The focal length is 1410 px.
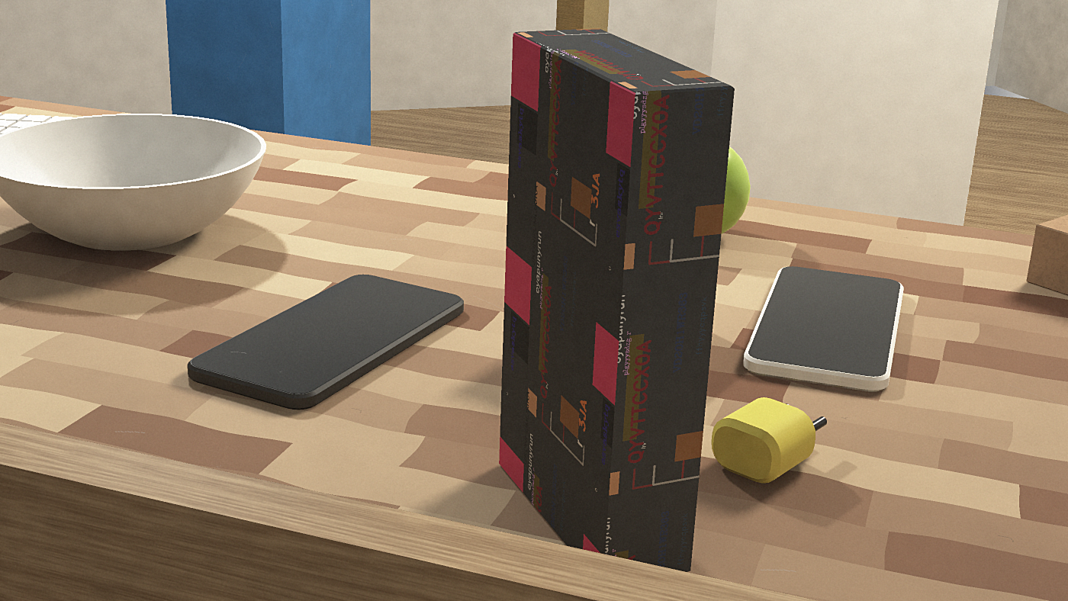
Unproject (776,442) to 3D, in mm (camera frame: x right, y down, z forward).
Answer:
(102, 60, 595)

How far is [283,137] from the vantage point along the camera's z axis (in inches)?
43.20

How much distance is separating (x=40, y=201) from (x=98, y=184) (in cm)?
12.5

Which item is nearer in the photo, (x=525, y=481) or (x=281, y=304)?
(x=525, y=481)

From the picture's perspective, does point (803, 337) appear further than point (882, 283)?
No

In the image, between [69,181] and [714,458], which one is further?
[69,181]

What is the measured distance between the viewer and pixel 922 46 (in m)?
2.682

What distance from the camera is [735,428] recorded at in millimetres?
604

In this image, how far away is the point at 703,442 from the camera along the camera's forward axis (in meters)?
0.640

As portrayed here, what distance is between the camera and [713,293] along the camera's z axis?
0.496 m

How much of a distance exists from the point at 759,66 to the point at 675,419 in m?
2.379

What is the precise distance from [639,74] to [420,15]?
4.104 meters

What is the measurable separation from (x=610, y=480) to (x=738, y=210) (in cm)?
40.8

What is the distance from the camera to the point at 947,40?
2.663 metres

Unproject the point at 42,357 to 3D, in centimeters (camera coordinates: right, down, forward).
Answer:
(-24.4, 2.8, 69.9)

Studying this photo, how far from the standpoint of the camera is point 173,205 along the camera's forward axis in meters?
0.808

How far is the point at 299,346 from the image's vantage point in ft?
2.306
